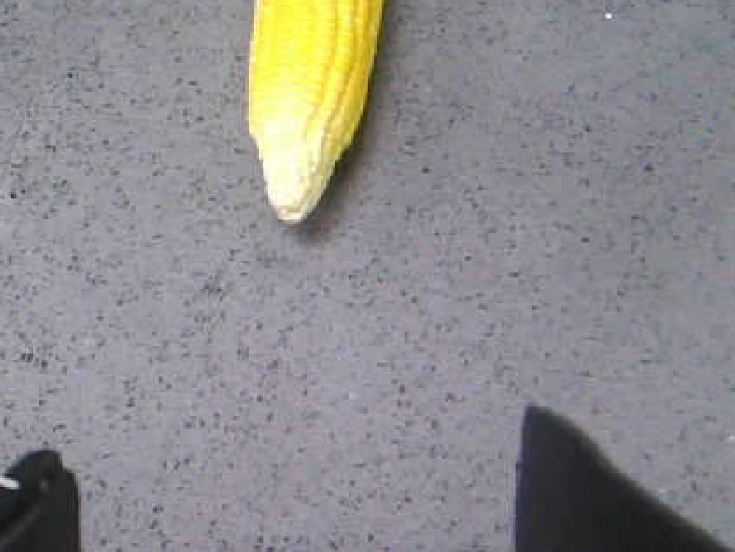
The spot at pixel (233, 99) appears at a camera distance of 0.337 m.
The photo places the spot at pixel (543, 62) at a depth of 0.361 m.
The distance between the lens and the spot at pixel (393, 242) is 0.310 m.
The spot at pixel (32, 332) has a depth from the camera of 0.277 m.
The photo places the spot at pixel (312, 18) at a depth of 0.303 m.
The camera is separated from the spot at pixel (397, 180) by 0.324 m.
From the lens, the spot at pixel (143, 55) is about 0.345 m away.
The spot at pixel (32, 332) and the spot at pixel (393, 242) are 0.127 m apart.
